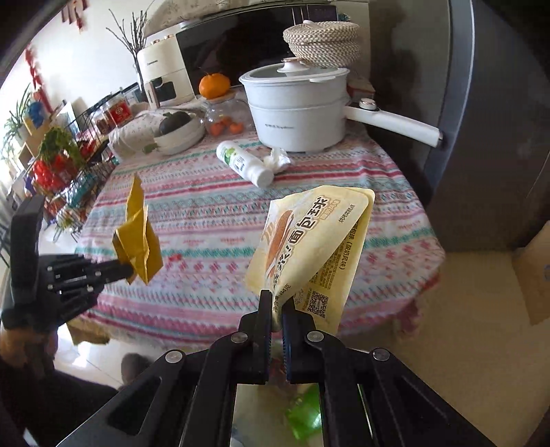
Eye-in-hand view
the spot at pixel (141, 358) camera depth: 49.3 centimetres.
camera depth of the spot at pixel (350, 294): 24.5 centimetres.
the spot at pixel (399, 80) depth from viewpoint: 38.8 centimetres.
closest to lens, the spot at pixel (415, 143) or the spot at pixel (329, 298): The spot at pixel (329, 298).
